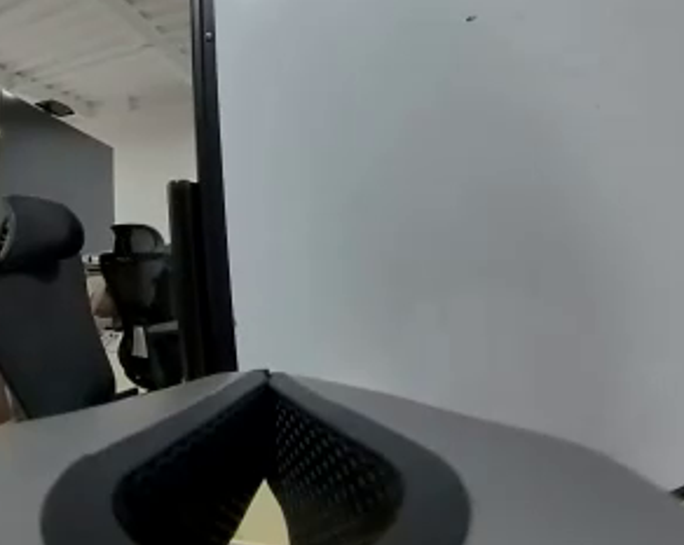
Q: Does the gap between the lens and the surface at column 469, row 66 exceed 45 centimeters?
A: no
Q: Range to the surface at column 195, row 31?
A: 22.0 centimeters
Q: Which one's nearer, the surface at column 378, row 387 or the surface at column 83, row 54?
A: the surface at column 378, row 387
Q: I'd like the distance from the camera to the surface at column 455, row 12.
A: 21.5 centimeters
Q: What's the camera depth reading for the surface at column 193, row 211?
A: 23.4 centimeters
